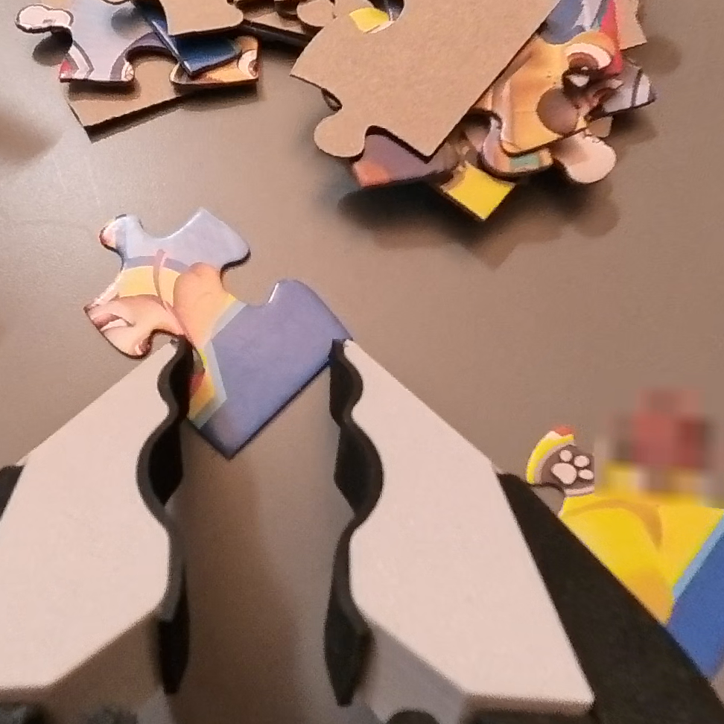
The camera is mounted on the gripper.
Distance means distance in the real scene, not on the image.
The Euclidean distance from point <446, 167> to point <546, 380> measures 60 millimetres.
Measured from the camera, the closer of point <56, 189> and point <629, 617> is point <629, 617>.
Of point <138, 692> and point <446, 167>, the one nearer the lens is point <138, 692>.
